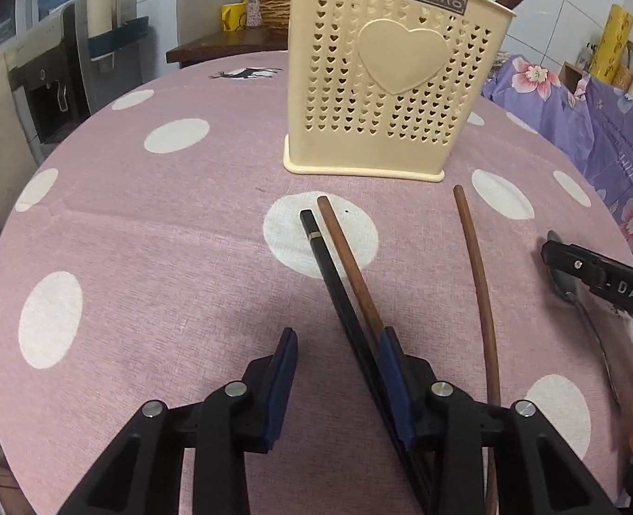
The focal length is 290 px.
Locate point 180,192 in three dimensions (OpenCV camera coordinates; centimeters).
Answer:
(-9.9, -4.7, 18.7)

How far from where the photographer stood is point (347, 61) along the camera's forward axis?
13.9 centimetres

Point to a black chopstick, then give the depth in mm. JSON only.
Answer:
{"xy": [333, 283], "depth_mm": 146}

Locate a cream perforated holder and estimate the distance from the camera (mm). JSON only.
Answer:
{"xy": [385, 82], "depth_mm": 148}

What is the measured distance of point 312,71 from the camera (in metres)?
0.14

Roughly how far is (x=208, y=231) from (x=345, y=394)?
0.392 feet

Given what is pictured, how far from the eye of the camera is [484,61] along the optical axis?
5.04 inches

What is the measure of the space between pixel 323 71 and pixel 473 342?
176mm

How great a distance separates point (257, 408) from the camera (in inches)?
2.86

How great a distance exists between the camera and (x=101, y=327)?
12.1cm

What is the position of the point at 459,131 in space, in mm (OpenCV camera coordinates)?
(104, -95, 179)

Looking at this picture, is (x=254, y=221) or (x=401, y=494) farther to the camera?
(x=254, y=221)

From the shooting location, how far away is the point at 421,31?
0.387 feet

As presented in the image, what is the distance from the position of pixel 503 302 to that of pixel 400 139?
131 millimetres

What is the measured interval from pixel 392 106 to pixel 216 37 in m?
0.80

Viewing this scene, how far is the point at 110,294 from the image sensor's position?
13.4 centimetres

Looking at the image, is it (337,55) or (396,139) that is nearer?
(337,55)

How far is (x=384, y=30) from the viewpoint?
4.72 inches

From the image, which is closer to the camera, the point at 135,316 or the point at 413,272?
the point at 135,316
